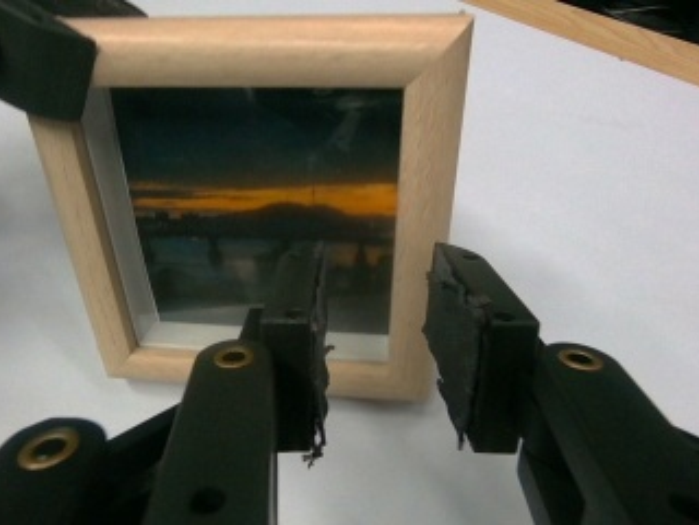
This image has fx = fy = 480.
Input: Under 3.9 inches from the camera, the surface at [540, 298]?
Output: No.
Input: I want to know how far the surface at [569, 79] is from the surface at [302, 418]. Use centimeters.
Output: 31.4 centimeters.
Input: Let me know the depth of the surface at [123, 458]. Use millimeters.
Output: 61 millimeters.
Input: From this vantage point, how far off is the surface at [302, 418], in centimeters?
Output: 7.5 centimeters.
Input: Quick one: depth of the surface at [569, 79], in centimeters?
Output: 31.1 centimeters.
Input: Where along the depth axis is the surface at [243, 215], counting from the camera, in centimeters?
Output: 14.2 centimeters.
